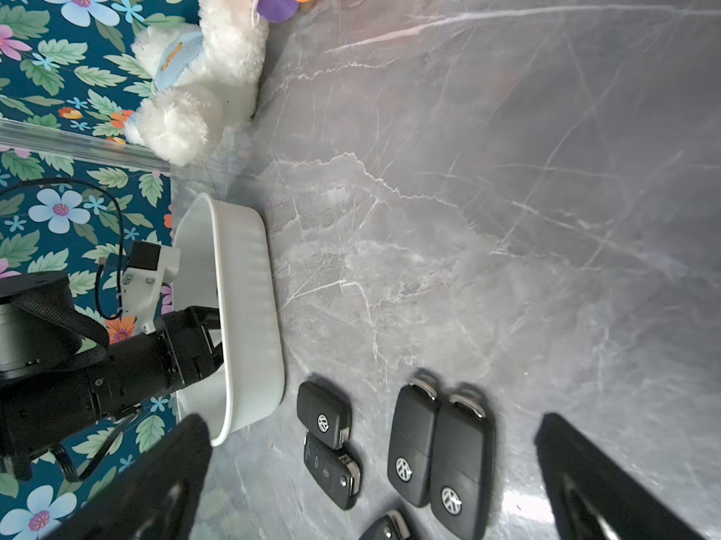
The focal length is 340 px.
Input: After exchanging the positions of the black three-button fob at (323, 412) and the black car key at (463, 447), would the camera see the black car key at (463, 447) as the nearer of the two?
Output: No.
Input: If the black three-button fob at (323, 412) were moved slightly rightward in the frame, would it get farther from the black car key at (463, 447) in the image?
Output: No.
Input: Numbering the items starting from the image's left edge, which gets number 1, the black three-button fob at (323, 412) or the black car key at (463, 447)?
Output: The black three-button fob.
